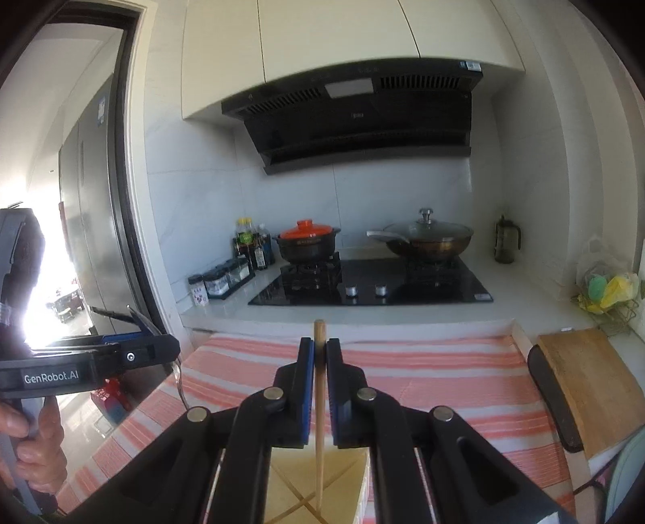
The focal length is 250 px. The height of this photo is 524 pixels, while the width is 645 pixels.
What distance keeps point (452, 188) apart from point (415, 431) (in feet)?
3.60

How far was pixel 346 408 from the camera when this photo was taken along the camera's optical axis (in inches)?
2.93

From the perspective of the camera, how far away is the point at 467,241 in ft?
2.18

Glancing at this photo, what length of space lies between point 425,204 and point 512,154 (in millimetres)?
471

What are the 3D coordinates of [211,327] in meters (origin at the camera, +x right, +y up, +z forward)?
(-0.349, -0.159, 0.749)

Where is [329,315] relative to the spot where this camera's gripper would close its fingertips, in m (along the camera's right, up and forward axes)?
(0.028, -0.062, 0.527)

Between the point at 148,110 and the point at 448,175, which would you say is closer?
the point at 148,110

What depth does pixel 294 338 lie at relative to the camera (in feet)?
2.14

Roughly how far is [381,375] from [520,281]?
61.0cm

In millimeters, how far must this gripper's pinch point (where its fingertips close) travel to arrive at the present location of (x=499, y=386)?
467

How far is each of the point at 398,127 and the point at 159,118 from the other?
880 millimetres

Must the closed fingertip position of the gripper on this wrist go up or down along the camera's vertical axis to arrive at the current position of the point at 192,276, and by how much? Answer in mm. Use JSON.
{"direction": "up", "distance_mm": 44}

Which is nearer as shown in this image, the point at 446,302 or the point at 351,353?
the point at 351,353

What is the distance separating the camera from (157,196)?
670 millimetres

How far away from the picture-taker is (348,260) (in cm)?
108.5

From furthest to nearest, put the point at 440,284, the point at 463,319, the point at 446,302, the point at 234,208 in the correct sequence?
the point at 234,208 → the point at 440,284 → the point at 446,302 → the point at 463,319

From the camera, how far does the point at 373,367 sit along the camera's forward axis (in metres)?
0.52

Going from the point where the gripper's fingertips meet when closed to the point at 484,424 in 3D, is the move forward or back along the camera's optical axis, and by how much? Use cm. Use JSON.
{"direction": "forward", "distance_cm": 16.8}

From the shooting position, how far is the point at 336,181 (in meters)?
1.04

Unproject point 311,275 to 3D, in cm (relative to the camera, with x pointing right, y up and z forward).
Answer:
(-2.4, 1.3, 87.9)

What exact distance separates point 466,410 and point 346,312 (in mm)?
401

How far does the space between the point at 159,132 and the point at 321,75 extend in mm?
585

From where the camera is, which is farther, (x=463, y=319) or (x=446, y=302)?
(x=446, y=302)

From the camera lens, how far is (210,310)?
30.91 inches

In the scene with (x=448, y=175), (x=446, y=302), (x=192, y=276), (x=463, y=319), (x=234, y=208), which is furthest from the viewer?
(x=234, y=208)

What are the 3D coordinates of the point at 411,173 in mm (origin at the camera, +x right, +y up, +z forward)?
(401, 451, 939)

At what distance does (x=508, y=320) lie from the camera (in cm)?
47.7
